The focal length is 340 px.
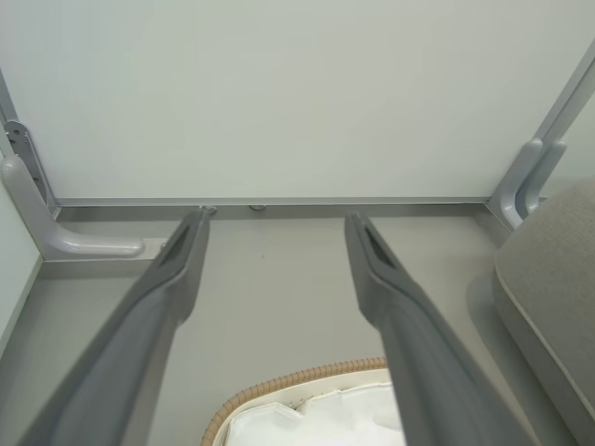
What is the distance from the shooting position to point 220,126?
1.811ft

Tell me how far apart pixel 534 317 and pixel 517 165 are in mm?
372

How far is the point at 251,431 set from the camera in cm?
36.4

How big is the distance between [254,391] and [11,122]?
1.711ft

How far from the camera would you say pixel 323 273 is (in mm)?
674

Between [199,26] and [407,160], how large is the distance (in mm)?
455

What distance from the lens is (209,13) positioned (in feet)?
1.412

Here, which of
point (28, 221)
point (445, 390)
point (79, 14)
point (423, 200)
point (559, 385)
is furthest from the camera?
point (423, 200)

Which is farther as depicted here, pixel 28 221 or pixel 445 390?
pixel 28 221

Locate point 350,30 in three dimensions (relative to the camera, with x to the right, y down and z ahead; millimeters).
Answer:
(79, -284, 488)

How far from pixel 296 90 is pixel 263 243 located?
314 mm

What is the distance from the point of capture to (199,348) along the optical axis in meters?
0.528

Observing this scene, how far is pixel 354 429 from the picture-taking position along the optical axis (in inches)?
17.02

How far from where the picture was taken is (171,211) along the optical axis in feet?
2.341

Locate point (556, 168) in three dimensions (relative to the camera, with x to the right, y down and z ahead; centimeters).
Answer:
(58.5, -12.3, 79.6)

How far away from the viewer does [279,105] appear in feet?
1.802

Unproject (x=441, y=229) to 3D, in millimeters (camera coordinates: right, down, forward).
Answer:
(333, 14, 821)

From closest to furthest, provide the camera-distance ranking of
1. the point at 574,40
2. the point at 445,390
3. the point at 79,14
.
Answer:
the point at 445,390, the point at 79,14, the point at 574,40

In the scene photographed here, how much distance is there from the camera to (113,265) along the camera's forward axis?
1.944 feet

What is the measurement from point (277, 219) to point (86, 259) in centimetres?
38.6

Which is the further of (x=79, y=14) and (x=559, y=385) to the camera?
(x=559, y=385)

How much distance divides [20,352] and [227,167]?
43.3 centimetres

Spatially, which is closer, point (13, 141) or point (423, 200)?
point (13, 141)
